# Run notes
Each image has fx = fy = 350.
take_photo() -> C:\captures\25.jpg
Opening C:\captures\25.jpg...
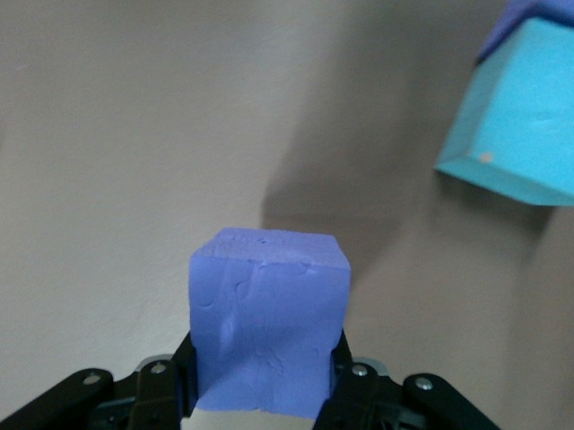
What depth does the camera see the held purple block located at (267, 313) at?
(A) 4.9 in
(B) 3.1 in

(A)

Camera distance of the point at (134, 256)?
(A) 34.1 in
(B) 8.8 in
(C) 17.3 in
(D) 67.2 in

(B)

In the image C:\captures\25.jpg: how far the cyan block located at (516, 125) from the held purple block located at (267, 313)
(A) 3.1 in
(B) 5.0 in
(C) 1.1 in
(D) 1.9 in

(B)

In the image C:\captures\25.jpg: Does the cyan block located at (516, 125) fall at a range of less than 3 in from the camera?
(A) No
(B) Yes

(A)

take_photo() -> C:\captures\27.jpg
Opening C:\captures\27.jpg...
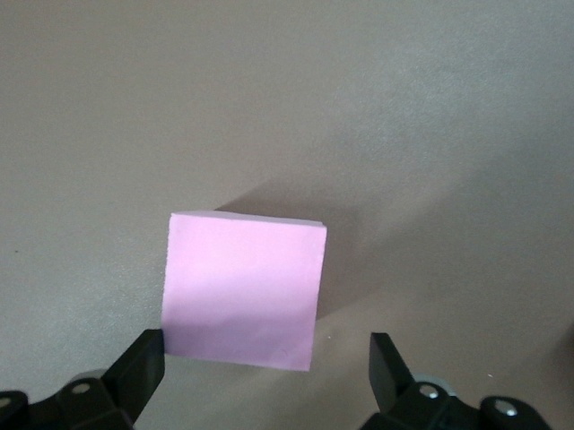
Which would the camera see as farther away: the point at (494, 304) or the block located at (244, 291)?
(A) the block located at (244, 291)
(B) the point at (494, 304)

(B)

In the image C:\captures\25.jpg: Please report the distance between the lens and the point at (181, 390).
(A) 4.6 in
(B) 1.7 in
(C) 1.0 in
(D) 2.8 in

(A)

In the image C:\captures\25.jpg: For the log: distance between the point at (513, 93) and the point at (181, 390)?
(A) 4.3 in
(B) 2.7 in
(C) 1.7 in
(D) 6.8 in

(D)

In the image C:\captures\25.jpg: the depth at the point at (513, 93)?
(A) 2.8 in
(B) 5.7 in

(B)

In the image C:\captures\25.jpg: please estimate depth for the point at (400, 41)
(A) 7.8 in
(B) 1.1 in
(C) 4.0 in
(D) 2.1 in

(A)

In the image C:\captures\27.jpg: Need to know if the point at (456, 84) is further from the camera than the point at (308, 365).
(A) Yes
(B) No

(A)

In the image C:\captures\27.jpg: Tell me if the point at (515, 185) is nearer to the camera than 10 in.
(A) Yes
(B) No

(A)

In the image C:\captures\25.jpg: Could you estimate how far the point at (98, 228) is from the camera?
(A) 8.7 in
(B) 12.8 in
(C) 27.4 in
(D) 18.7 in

(A)

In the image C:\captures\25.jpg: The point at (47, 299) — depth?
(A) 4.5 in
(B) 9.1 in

(B)

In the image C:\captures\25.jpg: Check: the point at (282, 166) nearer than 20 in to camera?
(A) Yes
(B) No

(A)

